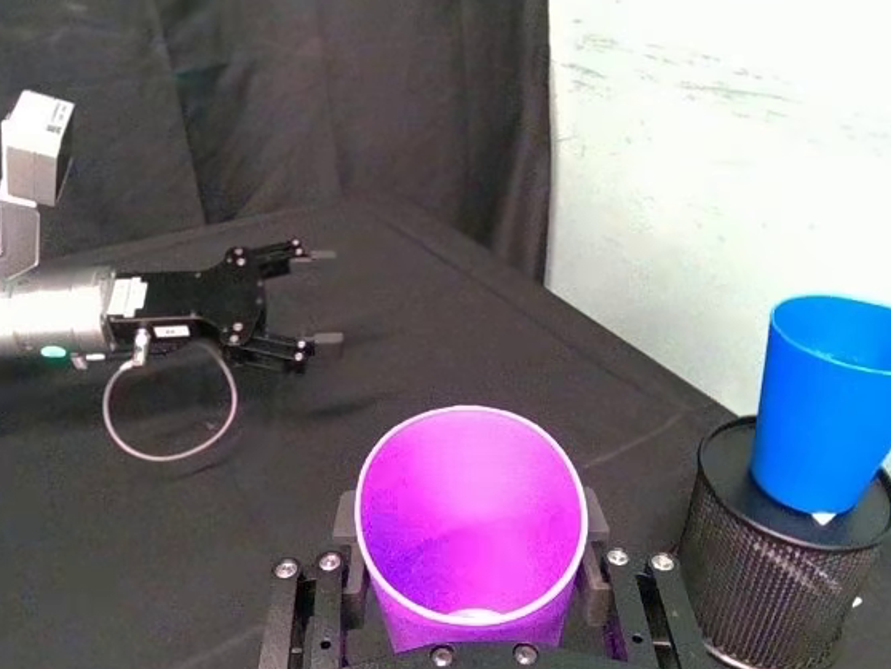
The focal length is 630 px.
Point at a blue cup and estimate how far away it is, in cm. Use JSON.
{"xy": [840, 438], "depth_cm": 24.4}
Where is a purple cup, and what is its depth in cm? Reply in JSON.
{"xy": [471, 500], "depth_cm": 17.0}
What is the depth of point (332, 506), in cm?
40.9
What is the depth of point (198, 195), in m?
0.808
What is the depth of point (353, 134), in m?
0.866
